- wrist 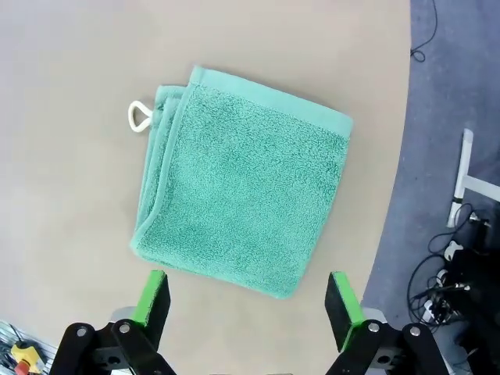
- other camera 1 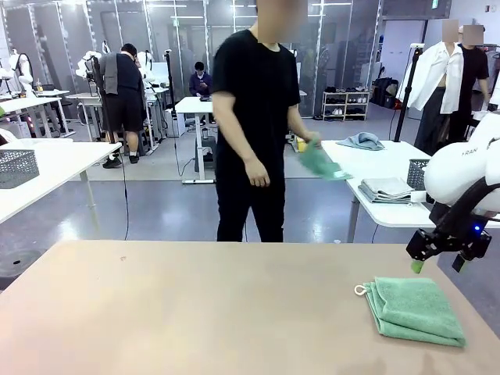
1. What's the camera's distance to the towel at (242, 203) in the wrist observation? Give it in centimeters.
24.8 centimetres.
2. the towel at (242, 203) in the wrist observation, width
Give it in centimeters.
17.9 centimetres.
